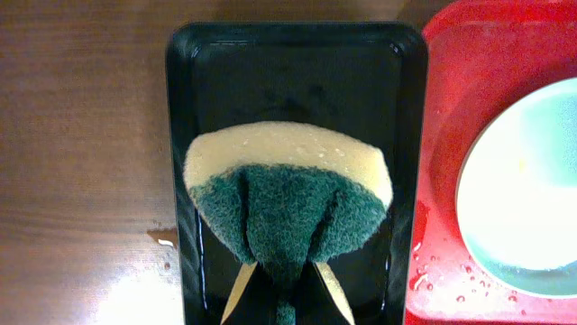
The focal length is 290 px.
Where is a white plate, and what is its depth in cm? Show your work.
Location: (517, 180)
Opposite edges: (516, 103), (516, 288)
Span in the image = 288 - 103 = 185 px
Physical span ≈ 16.4 cm
Distance = focal length * physical span / span in the image = 290 * 16.4 / 185 = 25.7 cm
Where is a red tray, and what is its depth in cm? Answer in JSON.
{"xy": [501, 41], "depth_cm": 23.5}
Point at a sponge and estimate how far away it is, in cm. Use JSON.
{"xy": [287, 181], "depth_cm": 7.8}
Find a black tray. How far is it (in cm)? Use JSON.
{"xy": [334, 76], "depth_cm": 24.4}
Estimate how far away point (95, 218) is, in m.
0.282
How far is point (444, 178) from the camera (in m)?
0.259
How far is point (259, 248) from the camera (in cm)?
8.1
